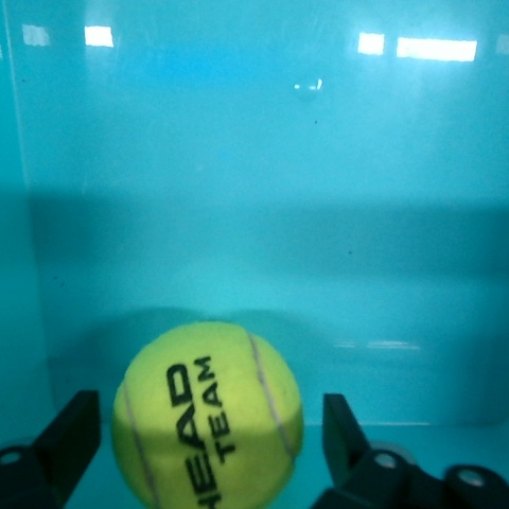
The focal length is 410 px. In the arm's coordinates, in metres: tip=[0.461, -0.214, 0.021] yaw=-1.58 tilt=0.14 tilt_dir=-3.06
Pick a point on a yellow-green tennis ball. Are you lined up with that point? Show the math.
Yellow-green tennis ball: at (207, 426)
Where the gripper would land: (214, 405)
Error right in the picture ≈ 0.000 m
Error up in the picture ≈ 0.016 m, ignoring height (the point only appears below the landing spot because of the viewpoint)
Picture right, in the arm's axes = (cos(yaw), sin(yaw)) = (cos(-1.58), sin(-1.58)) = (-0.009, -1.000)
Picture up, in the arm's axes = (-sin(yaw), cos(yaw)) = (1.000, -0.009)
Move = error right · picture right + error up · picture up = 0.000 · (-0.009, -1.000) + 0.016 · (1.000, -0.009) = (0.016, 0.000) m
Goal = tip + move = (0.461, -0.214) + (0.016, 0.000) = (0.477, -0.214) m
Length of the move = √(0.016² + 0.000²) = 0.016 m
Lined up (within 0.02 m)? 0.016 < 0.02, so yes
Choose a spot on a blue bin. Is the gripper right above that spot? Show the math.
Blue bin: at (336, 177)
Where the gripper would land: (214, 405)
Error right in the picture ≈ 0.050 m
Error up in the picture ≈ 0.087 m
Picture right, in the arm's axes = (cos(yaw), sin(yaw)) = (cos(-1.58), sin(-1.58)) = (-0.009, -1.000)
Picture up, in the arm's axes = (-sin(yaw), cos(yaw)) = (1.000, -0.009)
Move = error right · picture right + error up · picture up = 0.050 · (-0.009, -1.000) + 0.087 · (1.000, -0.009) = (0.087, -0.051) m
Goal = tip + move = (0.461, -0.214) + (0.087, -0.051) = (0.548, -0.265) m
Length of the move = √(0.087² + (-0.051)²) = 0.101 m
Lined up (within 0.02 m)? 0.101 ≥ 0.02, so no
